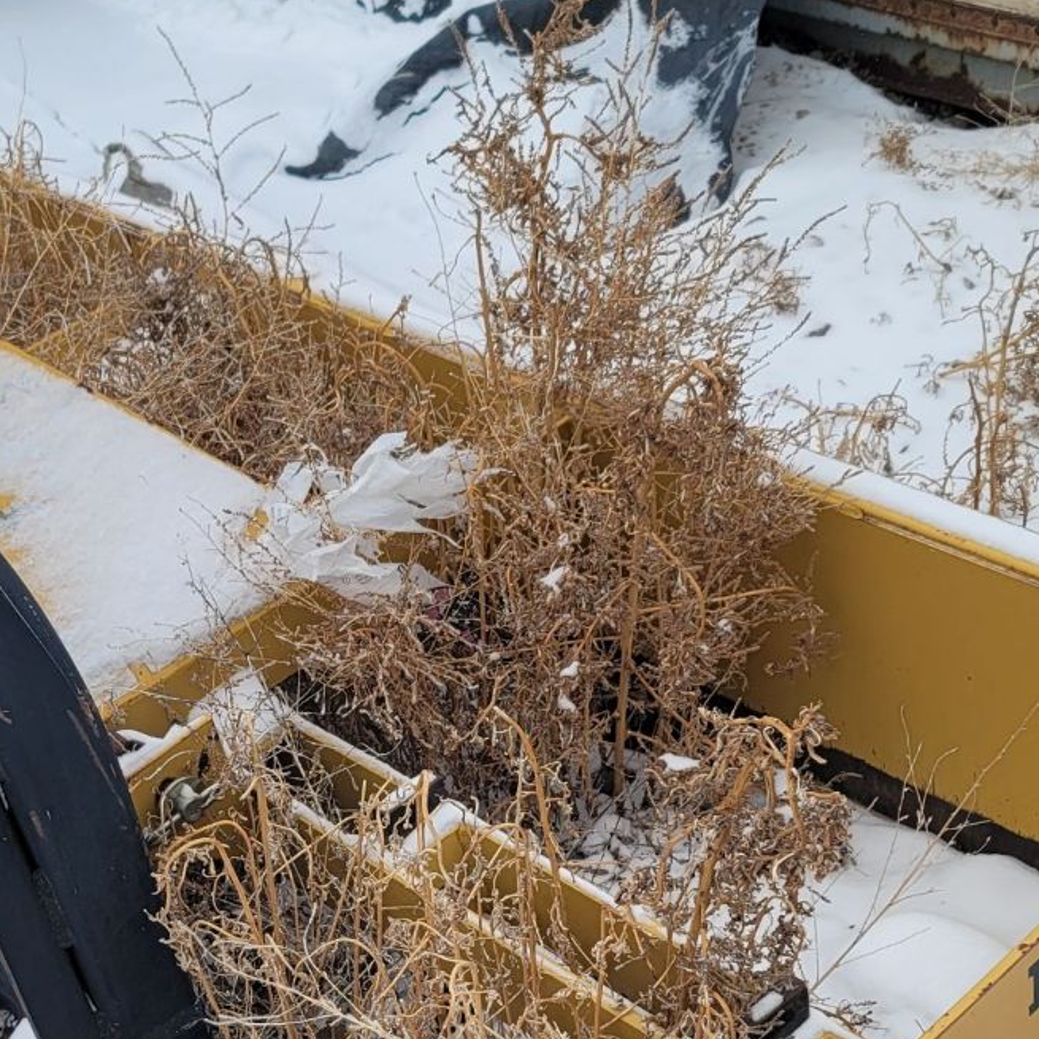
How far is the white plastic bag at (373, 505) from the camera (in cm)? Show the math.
Edge pixels: (258, 512), (462, 512)
Physical size ≈ 28.0 cm
Size in pixels = 462 − 258 = 204 px
Focal length ≈ 2000 px
Depth = focal length × physical size ÷ size in pixels = 2000 × 28.0 ÷ 204 = 274.5 cm
